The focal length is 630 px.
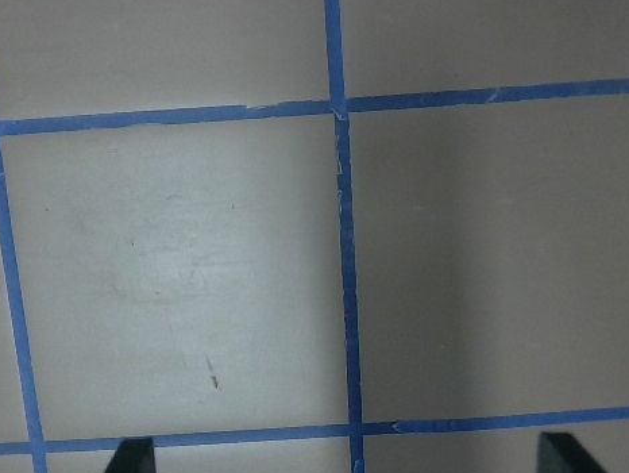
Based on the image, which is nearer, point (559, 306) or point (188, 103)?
point (188, 103)

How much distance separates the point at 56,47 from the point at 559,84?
340 mm

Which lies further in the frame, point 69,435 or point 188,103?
point 69,435

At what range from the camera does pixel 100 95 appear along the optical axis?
42.0 centimetres

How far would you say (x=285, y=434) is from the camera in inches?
18.64

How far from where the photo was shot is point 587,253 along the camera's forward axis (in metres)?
0.450

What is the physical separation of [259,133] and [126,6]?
0.121m

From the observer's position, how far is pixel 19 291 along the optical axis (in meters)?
0.446

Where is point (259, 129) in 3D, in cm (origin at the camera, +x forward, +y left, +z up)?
(42.7, 3.8, 7.4)

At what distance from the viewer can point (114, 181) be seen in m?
0.432

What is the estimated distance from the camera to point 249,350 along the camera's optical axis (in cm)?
46.0

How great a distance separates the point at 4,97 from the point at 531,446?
45.6 centimetres

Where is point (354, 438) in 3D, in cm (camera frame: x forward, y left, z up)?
(47.6, -3.0, -15.2)

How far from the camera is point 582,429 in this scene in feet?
1.570

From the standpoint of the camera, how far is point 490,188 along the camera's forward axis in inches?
17.30

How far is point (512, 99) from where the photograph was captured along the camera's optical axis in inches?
16.81

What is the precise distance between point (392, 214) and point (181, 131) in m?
0.157

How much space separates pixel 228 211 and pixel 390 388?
0.177 metres

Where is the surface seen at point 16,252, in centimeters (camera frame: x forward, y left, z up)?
(44.0, 21.2, -1.1)

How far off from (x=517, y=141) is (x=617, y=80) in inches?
3.01

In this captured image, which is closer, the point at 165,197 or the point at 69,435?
the point at 165,197
